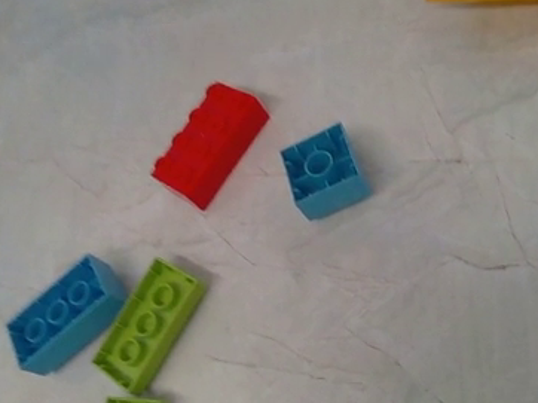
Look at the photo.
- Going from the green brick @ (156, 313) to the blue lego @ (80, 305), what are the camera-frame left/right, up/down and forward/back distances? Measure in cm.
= left 4.0, up 0.3, forward 0.6
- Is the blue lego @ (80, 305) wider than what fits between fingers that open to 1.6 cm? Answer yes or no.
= yes
